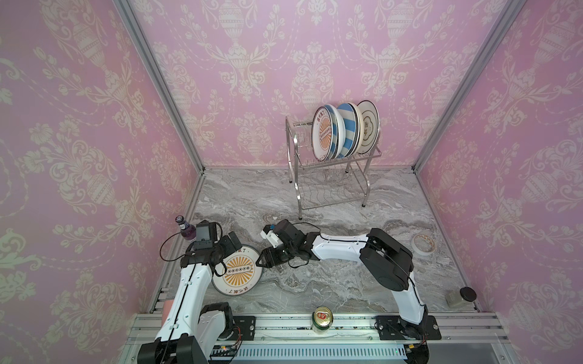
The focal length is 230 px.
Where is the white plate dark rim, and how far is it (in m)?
(371, 118), 0.838 m
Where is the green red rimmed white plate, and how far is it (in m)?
(362, 128), 0.773 m
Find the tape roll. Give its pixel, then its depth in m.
(423, 244), 0.952 m
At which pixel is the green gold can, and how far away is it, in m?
(322, 319), 0.677 m
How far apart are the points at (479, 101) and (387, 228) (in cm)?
61.7
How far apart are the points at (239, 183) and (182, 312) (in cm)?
77.4
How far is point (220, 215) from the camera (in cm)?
104.6
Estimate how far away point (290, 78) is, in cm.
90.1
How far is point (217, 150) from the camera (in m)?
1.19
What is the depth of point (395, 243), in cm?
54.4
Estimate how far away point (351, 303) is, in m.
0.81
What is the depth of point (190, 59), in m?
0.85
